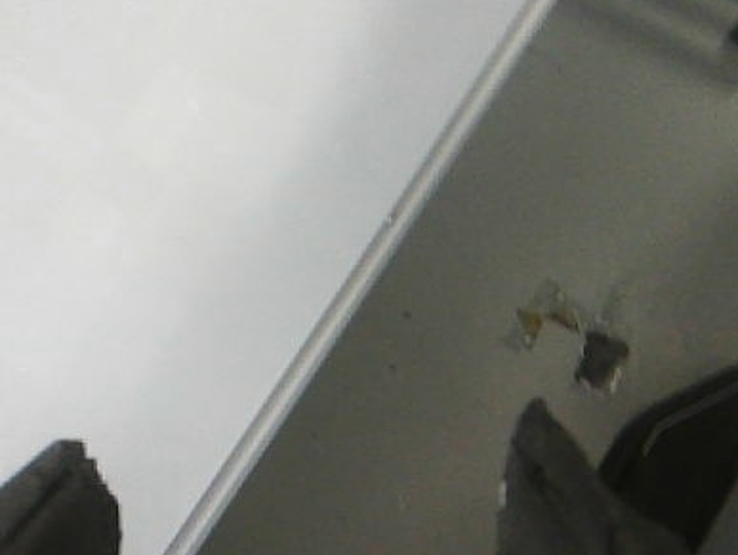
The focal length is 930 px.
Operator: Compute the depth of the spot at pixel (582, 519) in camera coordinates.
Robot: 10.0cm.
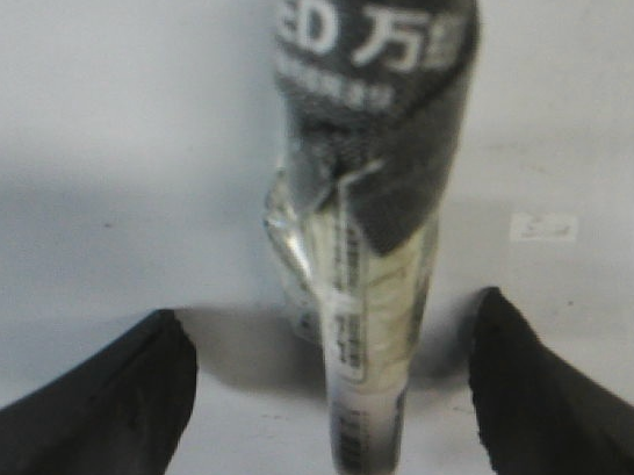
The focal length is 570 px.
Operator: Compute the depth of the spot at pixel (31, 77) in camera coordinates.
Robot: 8.8cm.
